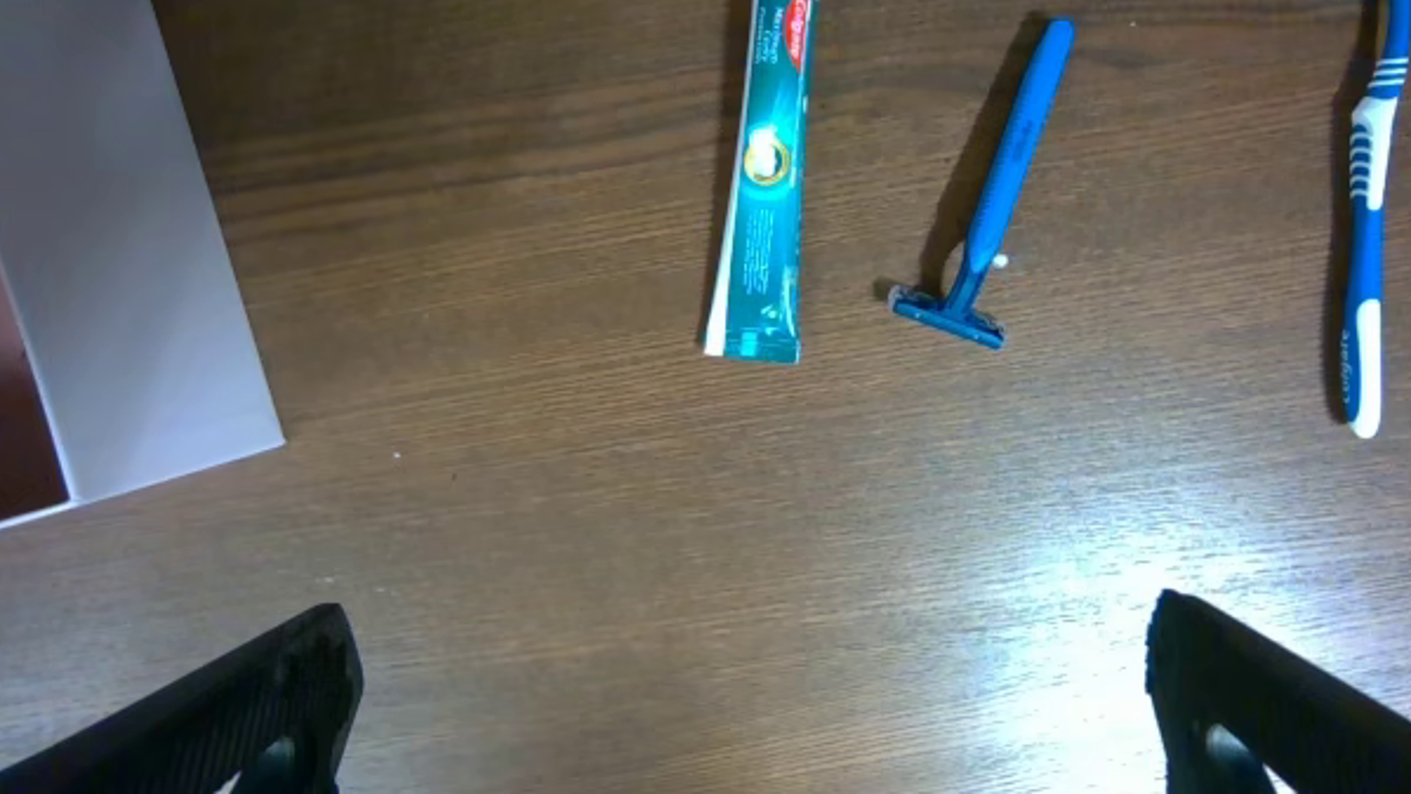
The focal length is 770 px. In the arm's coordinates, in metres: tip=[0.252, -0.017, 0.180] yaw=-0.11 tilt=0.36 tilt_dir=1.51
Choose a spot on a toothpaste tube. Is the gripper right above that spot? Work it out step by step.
Toothpaste tube: pixel (754, 309)
Going straight down, the gripper lands at: (736, 428)
Error right in the image ≈ 0.006 m
Error up in the image ≈ 0.044 m
Image right, in the arm's axes = (cos(yaw), sin(yaw)) = (cos(-0.11), sin(-0.11)) = (0.994, -0.110)
Image up, in the arm's axes = (-sin(yaw), cos(yaw)) = (0.110, 0.994)
Move = error right × image right + error up × image up = 0.006 × (0.994, -0.110) + 0.044 × (0.110, 0.994) = (0.011, 0.043) m
Target = tip + move = (0.252, -0.017) + (0.011, 0.043) = (0.263, 0.026) m
Distance to move = √(0.011² + 0.043²) = 0.044 m
Lined up (within 0.02 m)? 0.044 ≥ 0.02, so no
